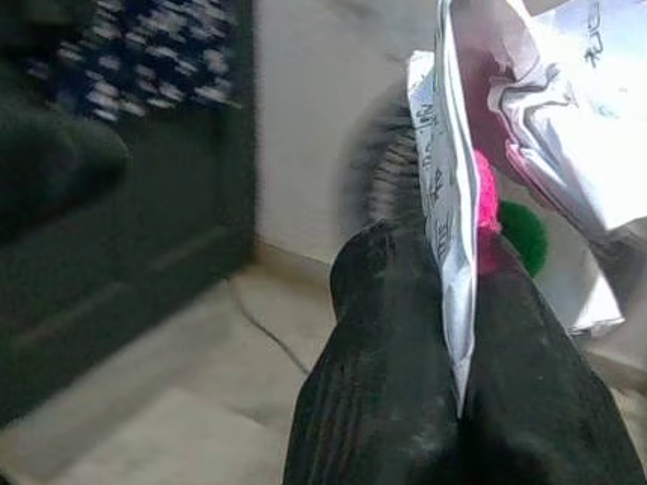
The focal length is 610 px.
From this vantage point, how far off is the spot at pixel (496, 243)?
(A) 17.3 centimeters (B) 69.4 centimeters (C) 34.6 centimeters (D) 8.6 centimeters
D
Which of these two is further from the camera: the paper at (582, 125), the spot at pixel (228, 8)?
(A) the paper at (582, 125) (B) the spot at pixel (228, 8)
B
The spot at pixel (472, 297) or the spot at pixel (2, 12), farther from camera?
(A) the spot at pixel (2, 12) (B) the spot at pixel (472, 297)
A
I'm wondering how far the spot at pixel (496, 243) is from the paper at (582, 125).
(A) 3.1 centimeters (B) 4.7 centimeters
A
Which one is closer up, the spot at pixel (47, 33) or the spot at pixel (584, 202)?
(A) the spot at pixel (47, 33) (B) the spot at pixel (584, 202)
B
How far off is the spot at pixel (522, 67) from whoever took this picture?
(A) 10.5 centimeters (B) 20.3 centimeters
A
